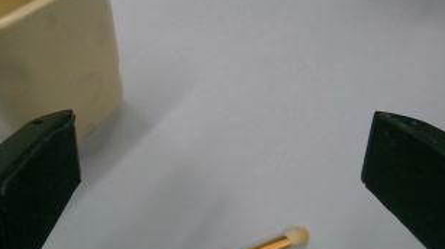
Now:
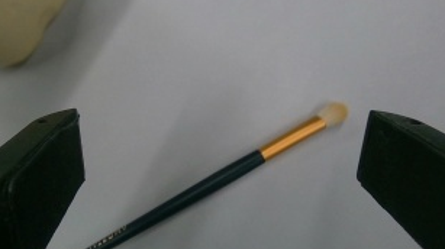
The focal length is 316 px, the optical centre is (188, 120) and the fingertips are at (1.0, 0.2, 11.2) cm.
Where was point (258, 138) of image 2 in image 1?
[235, 247]
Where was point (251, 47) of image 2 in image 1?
[237, 173]
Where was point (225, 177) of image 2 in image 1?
out of view
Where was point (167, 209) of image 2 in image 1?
out of view
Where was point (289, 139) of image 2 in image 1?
out of view
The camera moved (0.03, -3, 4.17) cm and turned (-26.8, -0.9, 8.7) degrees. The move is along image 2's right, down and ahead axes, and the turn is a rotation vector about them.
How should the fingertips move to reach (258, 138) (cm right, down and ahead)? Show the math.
Same point in image 1: (235, 247)
Lens distortion: small
Without the rotation = (235, 247) rotated by (26.8, 0.9, -8.7) degrees = (244, 85)
Parallax in y = 85 - 138 = -53 px
Pixels from centre = 85 - 120 = -35 px
Depth = (focal length * move down - pixels from centre * move ahead) / parallax = (316 * (-3) - (-35) * 4.17) / (-53) = (-948 - (-145.95)) / (-53) = -802.05 / (-53) = 15.1 cm
Right of the camera = (x - centre x) * depth / focal length = (258 - 188) * 15.1 / 316 = 3.3 cm
Down from the camera = (y - centre y) * depth / focal length = (138 - 120) * 15.1 / 316 = 0.9 cm
Offset = (right, down, depth) - fingertips = (3.3, 0.9, 15.1) - (1.0, 0.2, 11.2) = (2.3, 0.7, 3.9) cm
Between the fingers? no
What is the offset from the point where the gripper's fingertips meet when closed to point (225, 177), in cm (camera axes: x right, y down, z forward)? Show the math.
Same point in image 1: out of view, so can't triangulate
Depth by eye: about 14.9 cm
Right of the camera = (x - centre x) * depth / focal length = (225 - 188) * 14.9 / 316 = 1.7 cm
Down from the camera = (y - centre y) * depth / focal length = (177 - 120) * 14.9 / 316 = 2.7 cm
Offset = (right, down, depth) - fingertips = (1.7, 2.7, 14.9) - (1.0, 0.2, 11.2) = (0.7, 2.5, 3.7) cm
Between the fingers? no
